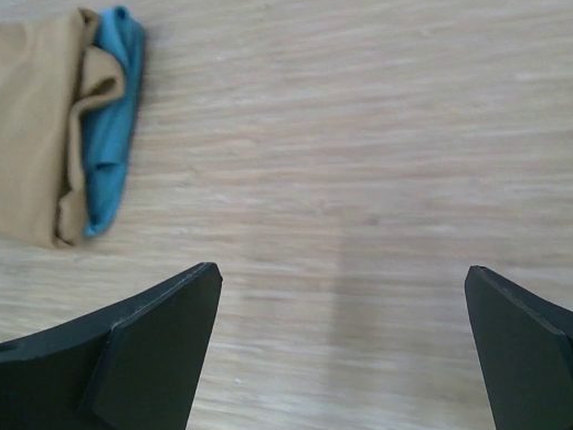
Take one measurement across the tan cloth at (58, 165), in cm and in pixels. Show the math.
Actual size ≈ 17.2 cm
Edges: (58, 17), (58, 245)
Size in pixels = 245 − 17 = 228 px
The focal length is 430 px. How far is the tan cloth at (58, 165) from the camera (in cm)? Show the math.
Depth = focal length × actual size / size in pixels = 430 × 17.2 / 228 = 32.4 cm
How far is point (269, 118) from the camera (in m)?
0.297
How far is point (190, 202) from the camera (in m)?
0.301
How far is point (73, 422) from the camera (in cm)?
7.3
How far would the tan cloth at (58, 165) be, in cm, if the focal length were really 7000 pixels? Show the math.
Depth = focal length × actual size / size in pixels = 7000 × 17.2 / 228 = 528.1 cm
